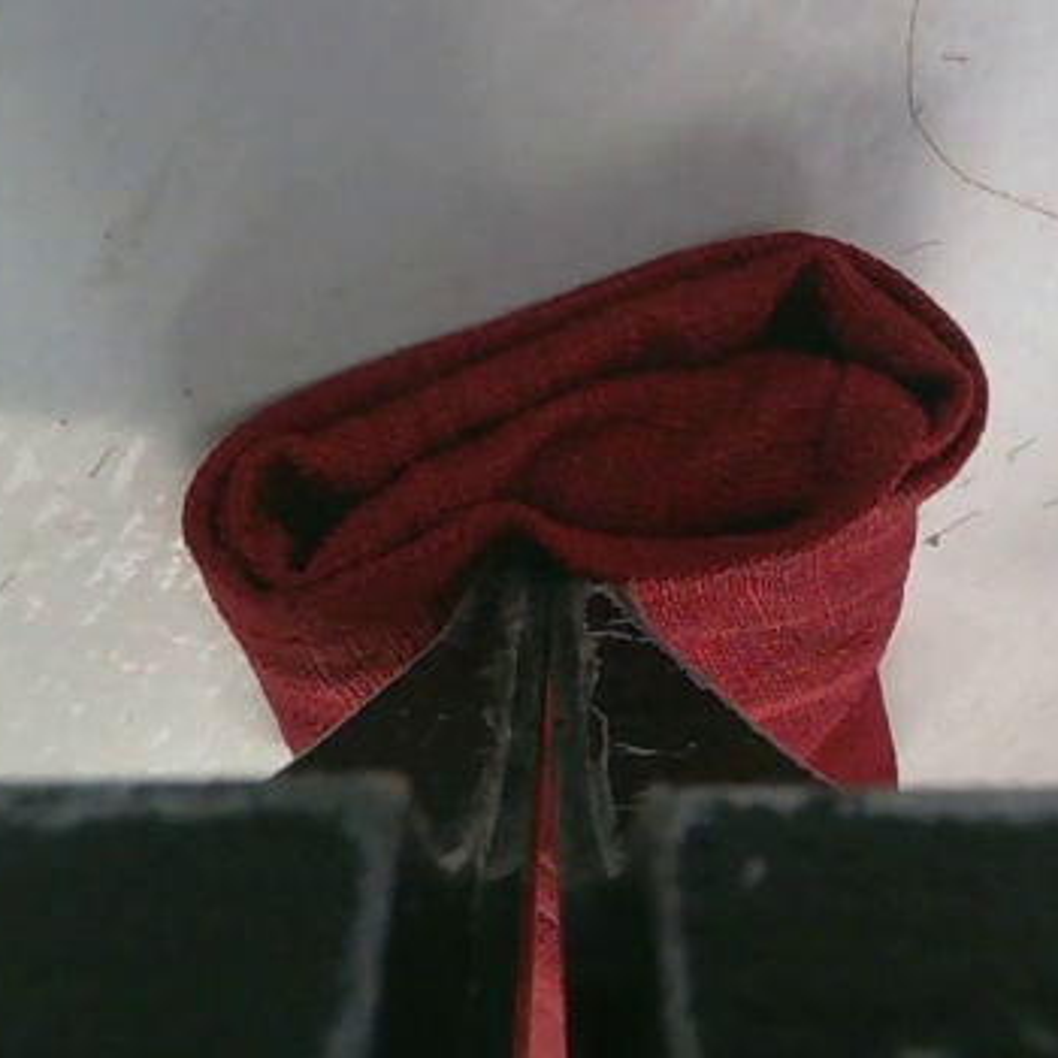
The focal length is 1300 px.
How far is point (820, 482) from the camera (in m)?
0.13
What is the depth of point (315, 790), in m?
0.03
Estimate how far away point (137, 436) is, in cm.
11.8
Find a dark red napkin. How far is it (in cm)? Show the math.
Location: (705, 421)
Edge pixels: (200, 468), (914, 514)
Span in the image = sqrt((914 - 200)^2 + (514 - 468)^2) = 715 px
Real span: about 7.2 cm
Depth = focal length * real span / span in the image = 1300 * 7.2 / 715 = 13.1 cm
